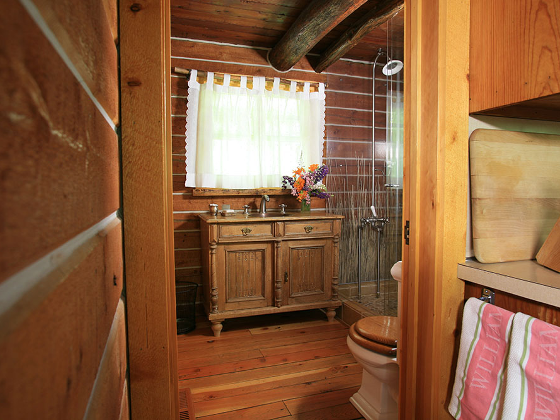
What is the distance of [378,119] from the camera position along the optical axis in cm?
370

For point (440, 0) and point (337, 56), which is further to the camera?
point (337, 56)

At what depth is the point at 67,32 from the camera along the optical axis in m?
0.36

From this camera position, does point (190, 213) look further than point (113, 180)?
Yes

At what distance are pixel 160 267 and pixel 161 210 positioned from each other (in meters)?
0.14

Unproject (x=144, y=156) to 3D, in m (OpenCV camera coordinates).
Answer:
(-0.33, -0.13, 0.92)

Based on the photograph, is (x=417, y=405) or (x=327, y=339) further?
(x=327, y=339)

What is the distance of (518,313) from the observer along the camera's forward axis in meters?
0.99

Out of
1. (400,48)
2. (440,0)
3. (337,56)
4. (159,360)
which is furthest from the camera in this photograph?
(337,56)

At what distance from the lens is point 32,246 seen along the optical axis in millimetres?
245

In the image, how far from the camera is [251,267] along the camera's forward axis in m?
3.02

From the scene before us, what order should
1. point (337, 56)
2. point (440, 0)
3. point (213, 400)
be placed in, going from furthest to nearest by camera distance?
point (337, 56), point (213, 400), point (440, 0)

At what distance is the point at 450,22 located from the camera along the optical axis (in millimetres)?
1172

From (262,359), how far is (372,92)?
2.69m

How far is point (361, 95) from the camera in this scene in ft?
12.3

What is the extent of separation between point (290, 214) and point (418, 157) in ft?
7.37

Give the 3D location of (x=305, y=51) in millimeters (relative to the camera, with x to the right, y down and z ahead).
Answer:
(210, -1279, 3049)

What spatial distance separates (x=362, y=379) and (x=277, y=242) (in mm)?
1258

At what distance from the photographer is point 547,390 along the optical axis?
877 mm

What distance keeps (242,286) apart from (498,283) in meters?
2.17

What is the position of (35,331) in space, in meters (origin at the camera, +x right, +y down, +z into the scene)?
(-0.15, 0.08, 0.24)

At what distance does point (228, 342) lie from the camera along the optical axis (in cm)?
287

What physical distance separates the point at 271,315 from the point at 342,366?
41.6 inches
